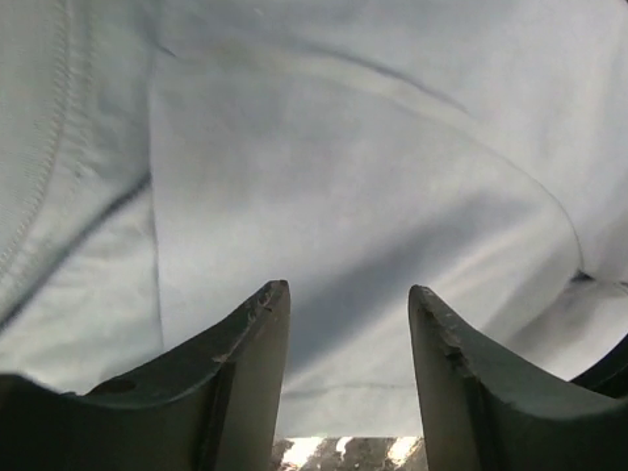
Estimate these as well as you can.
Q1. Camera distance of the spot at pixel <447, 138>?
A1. 20.1 cm.

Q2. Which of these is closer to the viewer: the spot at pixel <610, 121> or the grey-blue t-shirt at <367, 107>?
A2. The grey-blue t-shirt at <367, 107>.

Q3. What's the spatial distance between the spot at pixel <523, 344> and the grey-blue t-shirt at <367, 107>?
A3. 19.9 cm.

